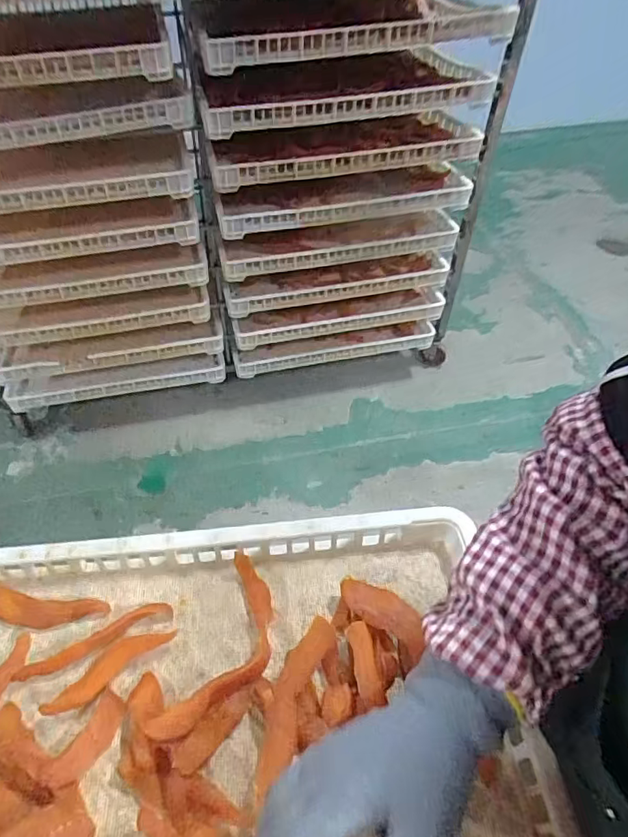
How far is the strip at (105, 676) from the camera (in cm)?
43.6
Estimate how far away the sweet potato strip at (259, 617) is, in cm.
43.6
